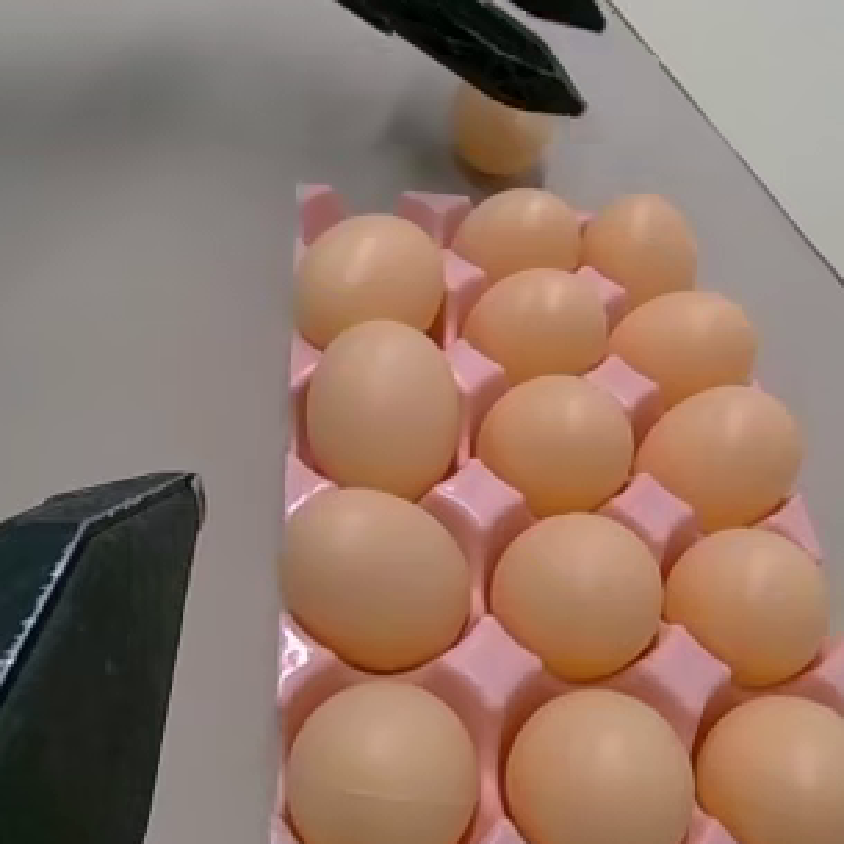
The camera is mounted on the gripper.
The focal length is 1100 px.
Can I get the width of the loose egg? (Unit: inches) Just the number.
Answer: 1.4
Which of the loose egg and the carton is at the greater distance from the camera?
Answer: loose egg
